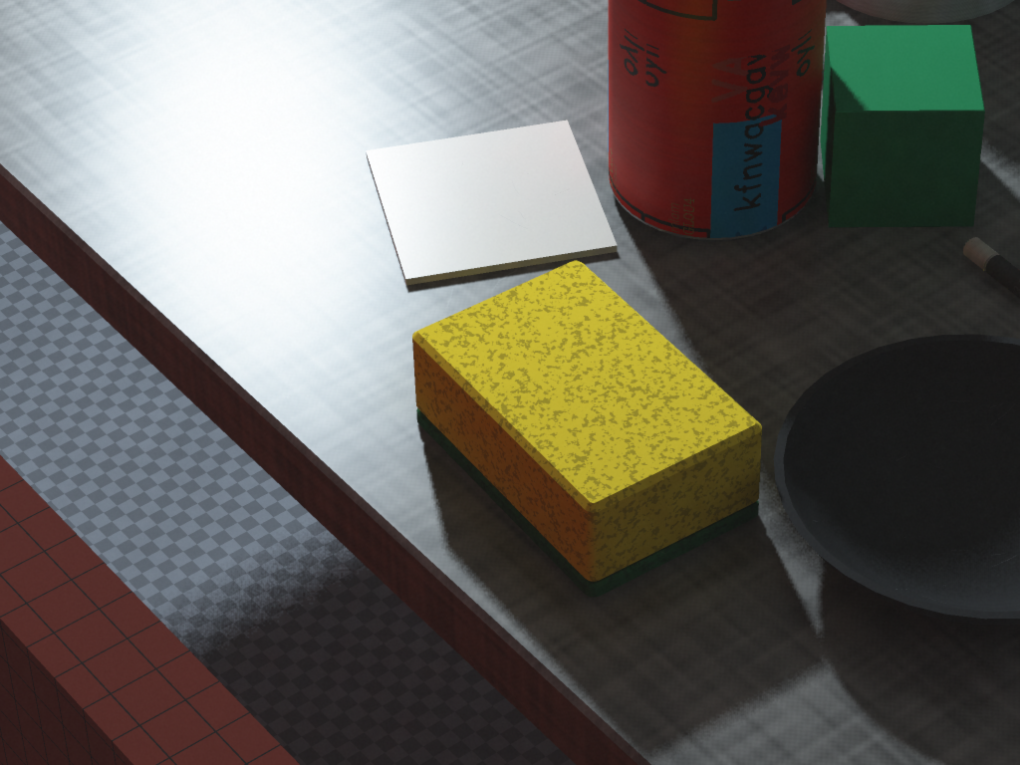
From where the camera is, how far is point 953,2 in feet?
3.829

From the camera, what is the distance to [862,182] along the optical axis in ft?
3.504

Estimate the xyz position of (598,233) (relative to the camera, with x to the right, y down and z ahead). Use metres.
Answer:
(0.031, -0.052, 1.078)

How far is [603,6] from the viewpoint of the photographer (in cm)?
118.6

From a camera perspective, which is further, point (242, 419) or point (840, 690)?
point (242, 419)

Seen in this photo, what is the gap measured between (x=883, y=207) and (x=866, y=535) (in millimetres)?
159

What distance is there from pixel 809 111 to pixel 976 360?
4.51 inches

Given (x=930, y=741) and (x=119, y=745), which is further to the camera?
(x=930, y=741)

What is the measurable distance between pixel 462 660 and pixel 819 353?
0.974 metres

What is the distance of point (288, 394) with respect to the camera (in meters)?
1.022

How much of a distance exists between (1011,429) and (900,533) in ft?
0.195

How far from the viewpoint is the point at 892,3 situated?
1.170 m

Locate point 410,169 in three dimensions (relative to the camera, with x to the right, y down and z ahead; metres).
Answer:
(-0.036, -0.076, 1.107)

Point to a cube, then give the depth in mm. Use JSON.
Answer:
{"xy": [900, 126], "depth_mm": 1051}

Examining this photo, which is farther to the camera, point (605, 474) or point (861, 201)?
point (861, 201)

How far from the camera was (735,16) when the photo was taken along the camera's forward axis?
3.311ft

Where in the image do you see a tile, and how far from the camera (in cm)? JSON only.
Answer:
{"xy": [489, 202], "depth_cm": 109.2}

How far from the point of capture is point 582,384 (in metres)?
0.964

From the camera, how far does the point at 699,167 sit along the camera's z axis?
105.1 cm
